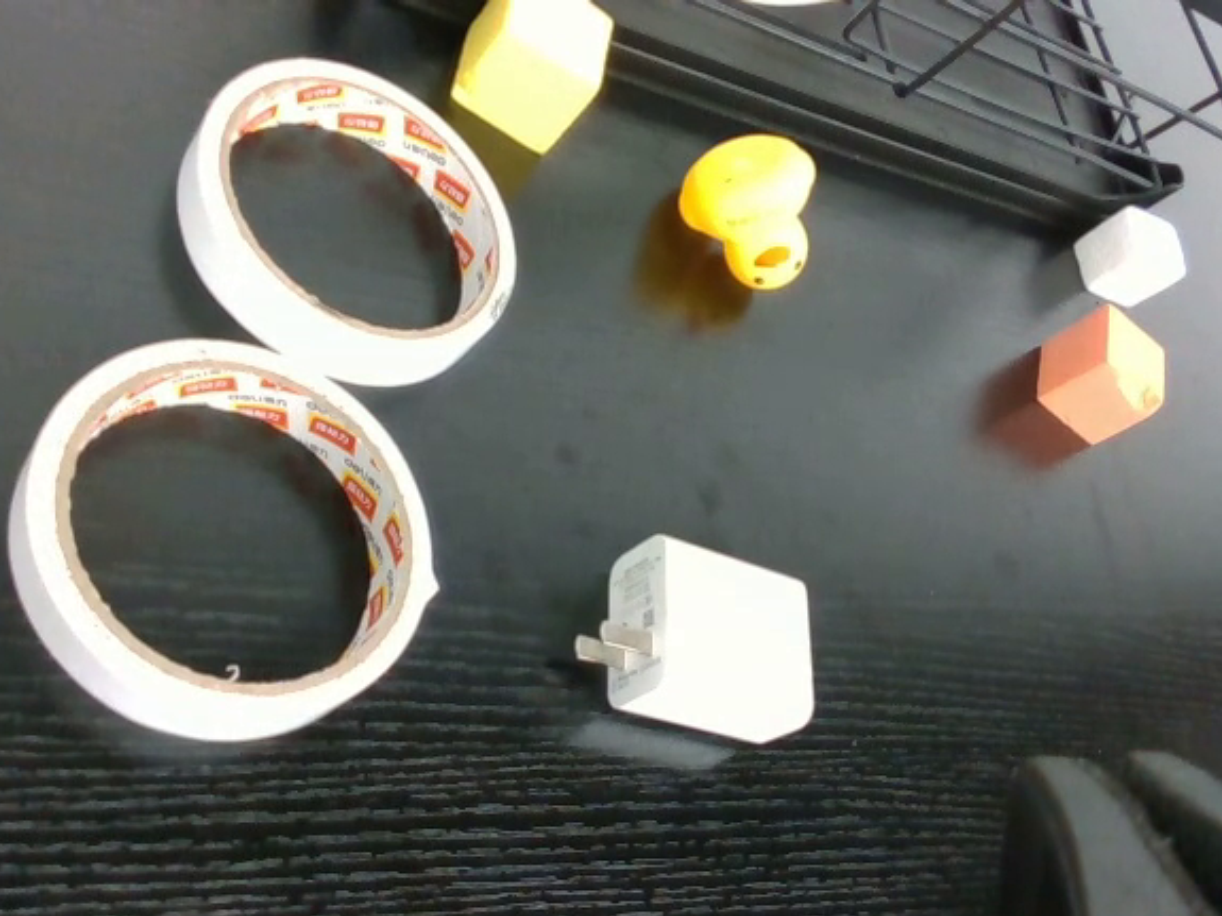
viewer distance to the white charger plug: 35 centimetres.
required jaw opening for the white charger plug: 6 centimetres.
